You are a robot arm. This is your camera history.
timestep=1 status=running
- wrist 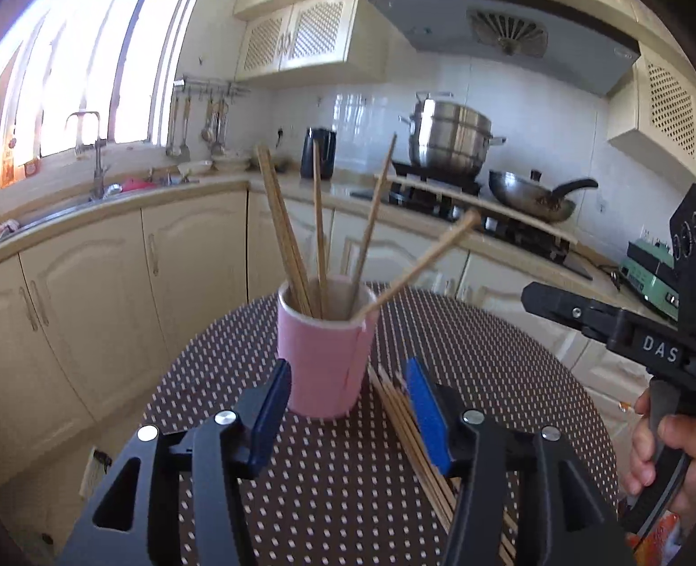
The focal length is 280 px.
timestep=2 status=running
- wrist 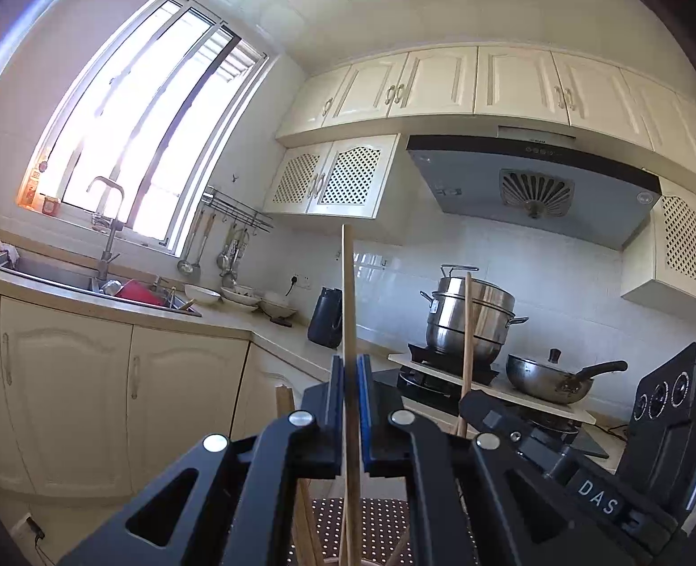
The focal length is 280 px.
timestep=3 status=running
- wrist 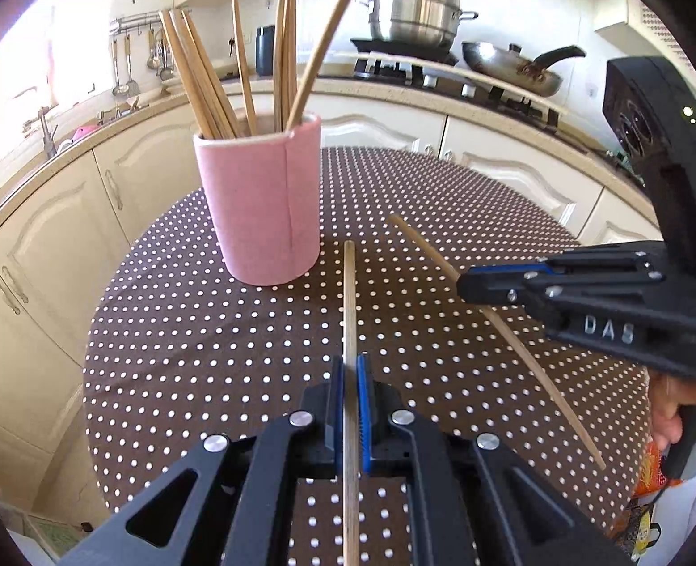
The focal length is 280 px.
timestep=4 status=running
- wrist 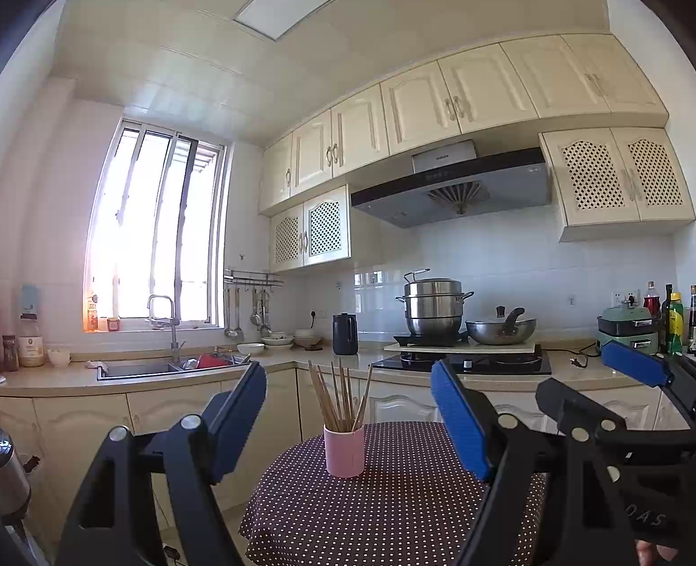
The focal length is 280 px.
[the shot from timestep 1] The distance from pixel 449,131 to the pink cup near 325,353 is 81.7 cm.
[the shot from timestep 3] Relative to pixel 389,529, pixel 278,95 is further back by 6.4 cm.
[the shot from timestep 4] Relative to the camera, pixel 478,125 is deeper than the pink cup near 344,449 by 47.6 cm.
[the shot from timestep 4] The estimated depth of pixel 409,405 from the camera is 96.6 cm.
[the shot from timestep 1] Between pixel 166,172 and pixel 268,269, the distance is 70.2 cm.
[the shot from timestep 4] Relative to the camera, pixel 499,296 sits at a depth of 128.3 cm.
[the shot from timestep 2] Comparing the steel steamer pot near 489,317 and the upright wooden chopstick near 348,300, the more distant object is the steel steamer pot.
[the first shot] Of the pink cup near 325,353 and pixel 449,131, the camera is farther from pixel 449,131.
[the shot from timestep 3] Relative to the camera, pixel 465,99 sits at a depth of 51.8 cm.
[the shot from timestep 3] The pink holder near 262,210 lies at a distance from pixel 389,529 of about 19.1 cm.
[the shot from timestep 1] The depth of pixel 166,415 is 19.6 cm.
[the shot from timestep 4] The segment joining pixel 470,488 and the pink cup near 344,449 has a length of 26.4 cm.
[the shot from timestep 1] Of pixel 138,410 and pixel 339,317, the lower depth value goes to pixel 339,317.
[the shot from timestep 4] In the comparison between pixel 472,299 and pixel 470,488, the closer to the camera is pixel 470,488.
